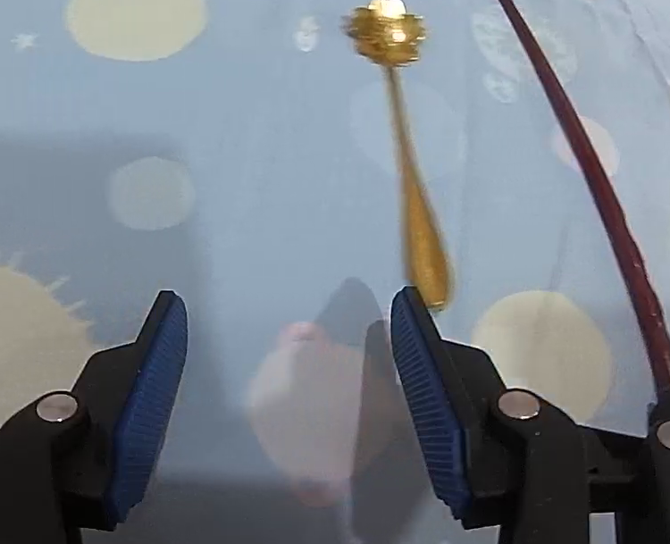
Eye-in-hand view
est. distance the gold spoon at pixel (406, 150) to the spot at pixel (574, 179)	64 mm
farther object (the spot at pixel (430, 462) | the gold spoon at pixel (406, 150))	the gold spoon at pixel (406, 150)
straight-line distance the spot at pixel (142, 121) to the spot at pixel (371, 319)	88 mm
